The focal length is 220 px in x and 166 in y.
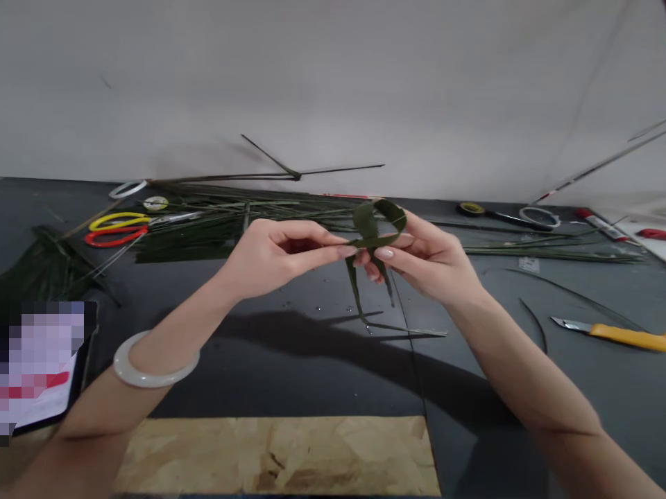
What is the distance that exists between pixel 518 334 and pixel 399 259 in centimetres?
15.1

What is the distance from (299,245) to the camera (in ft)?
0.66

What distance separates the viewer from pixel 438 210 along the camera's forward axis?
600 mm

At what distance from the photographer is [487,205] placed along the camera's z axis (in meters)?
0.64

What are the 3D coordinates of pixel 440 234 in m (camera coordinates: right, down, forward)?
(0.081, -0.015, 0.182)

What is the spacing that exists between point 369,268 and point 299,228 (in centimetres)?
7.5

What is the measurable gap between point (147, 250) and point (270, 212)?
25.0 cm

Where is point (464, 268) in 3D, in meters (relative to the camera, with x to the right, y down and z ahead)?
(0.101, 0.020, 0.187)

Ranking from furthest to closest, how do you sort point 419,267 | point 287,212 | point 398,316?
point 287,212
point 398,316
point 419,267

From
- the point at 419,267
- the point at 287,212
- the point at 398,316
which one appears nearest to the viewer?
the point at 419,267

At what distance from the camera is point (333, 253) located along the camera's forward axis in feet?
0.55

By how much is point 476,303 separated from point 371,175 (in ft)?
1.48

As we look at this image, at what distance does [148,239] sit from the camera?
36.8 centimetres

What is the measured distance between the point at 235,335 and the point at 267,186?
434mm

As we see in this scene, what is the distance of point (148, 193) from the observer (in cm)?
48.9

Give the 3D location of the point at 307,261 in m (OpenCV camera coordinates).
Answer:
(-0.019, 0.012, 0.159)

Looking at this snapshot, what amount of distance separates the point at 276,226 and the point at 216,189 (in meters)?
0.43

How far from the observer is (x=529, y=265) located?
499 mm

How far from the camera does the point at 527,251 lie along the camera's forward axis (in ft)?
1.72

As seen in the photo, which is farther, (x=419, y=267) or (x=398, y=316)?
(x=398, y=316)

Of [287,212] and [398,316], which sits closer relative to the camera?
[398,316]

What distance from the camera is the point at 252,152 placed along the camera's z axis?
0.44 m
